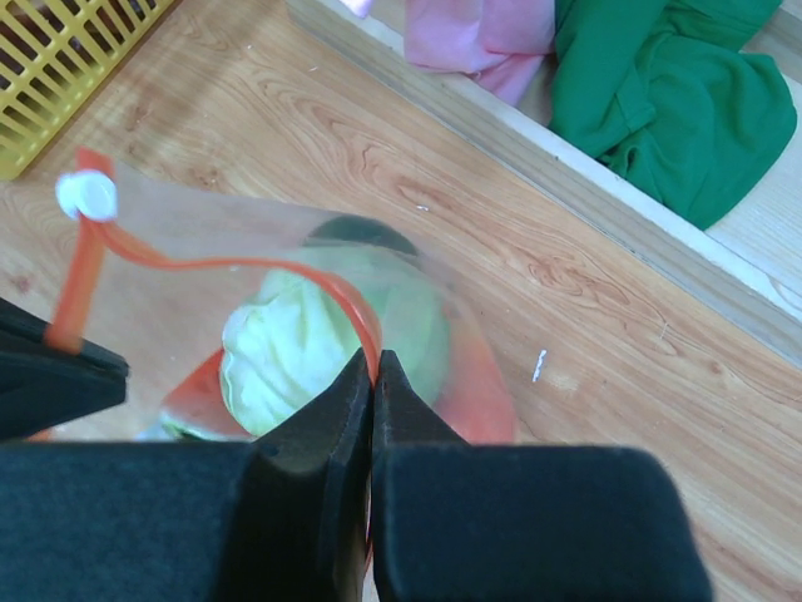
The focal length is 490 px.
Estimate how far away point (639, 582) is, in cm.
2.8
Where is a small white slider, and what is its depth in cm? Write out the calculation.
Pixel: (88, 191)
Edges: (87, 169), (87, 216)
Span in the image = 216 - 169 = 47 px
Real span ≈ 1.5 cm
Distance from the camera = focal length * real span / span in the image = 490 * 1.5 / 47 = 15.6 cm
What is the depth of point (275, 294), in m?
0.182
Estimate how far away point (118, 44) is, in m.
0.415
